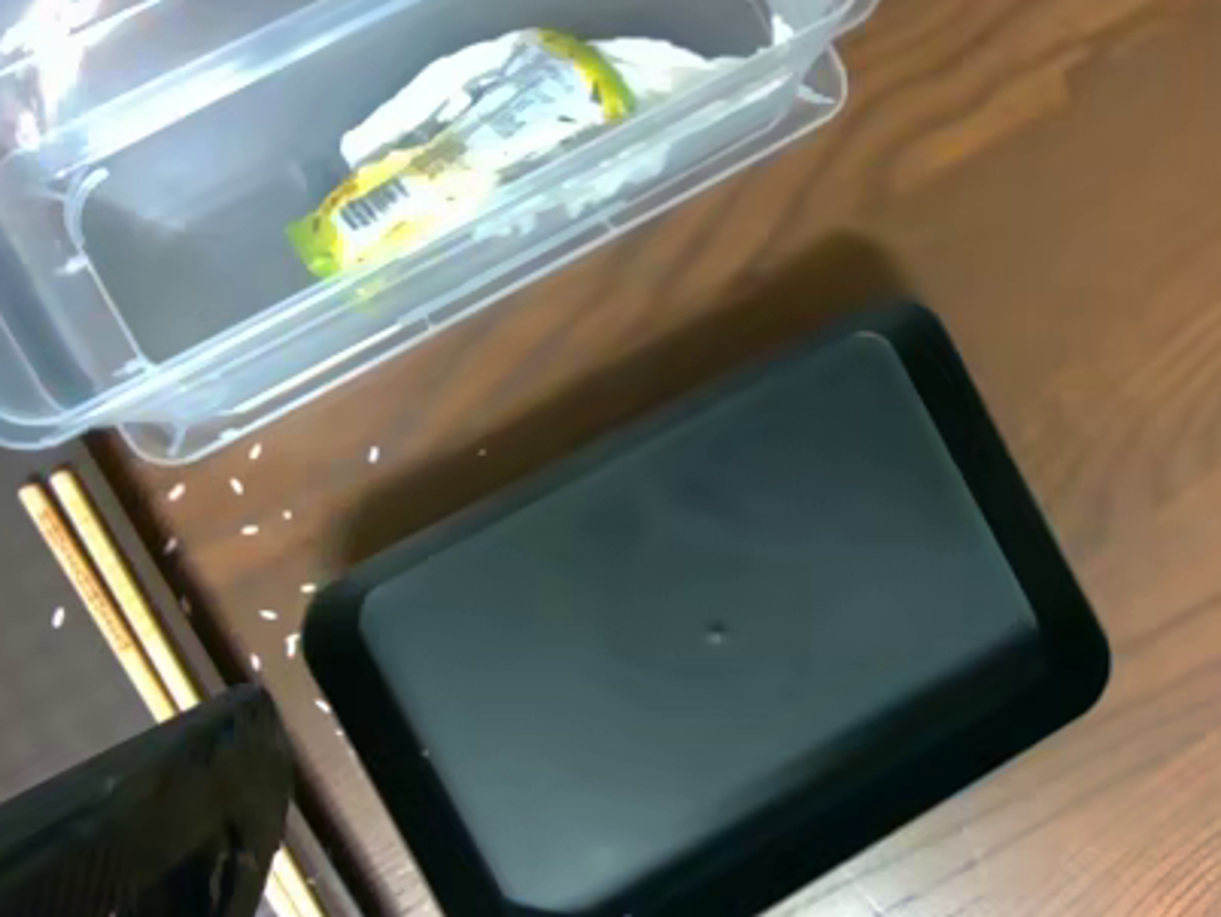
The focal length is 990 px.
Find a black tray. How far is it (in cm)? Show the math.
Position in the image: (712, 651)
Edge pixels: (400, 824), (1027, 497)
Apparent size = sqrt((1027 - 400)^2 + (824 - 497)^2) = 707 px
Physical size ≈ 27.9 cm
Depth = focal length * physical size / apparent size = 990 * 27.9 / 707 = 39.1 cm
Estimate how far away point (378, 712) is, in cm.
38.7
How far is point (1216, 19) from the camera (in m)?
0.46
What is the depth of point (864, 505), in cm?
41.9
